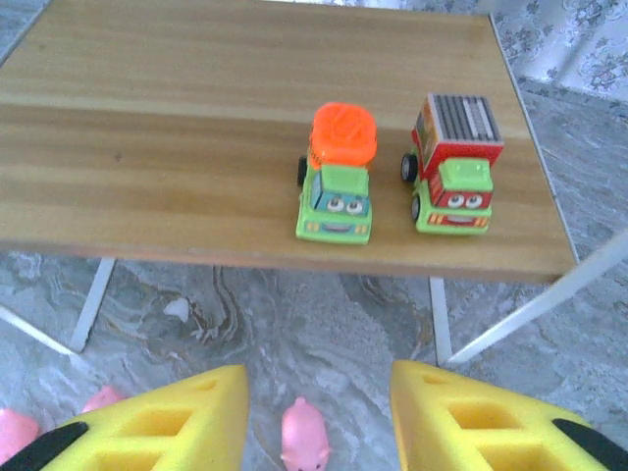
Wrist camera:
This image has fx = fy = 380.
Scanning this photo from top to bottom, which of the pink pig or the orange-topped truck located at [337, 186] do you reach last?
The pink pig.

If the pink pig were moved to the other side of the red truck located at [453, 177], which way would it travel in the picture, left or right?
Right.

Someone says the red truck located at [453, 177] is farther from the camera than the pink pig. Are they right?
No.

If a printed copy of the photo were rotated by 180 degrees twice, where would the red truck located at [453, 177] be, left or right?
Right.

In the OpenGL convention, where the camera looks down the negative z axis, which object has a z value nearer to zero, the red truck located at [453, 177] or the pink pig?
The red truck.

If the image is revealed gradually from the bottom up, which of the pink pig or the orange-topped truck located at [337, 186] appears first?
The pink pig.

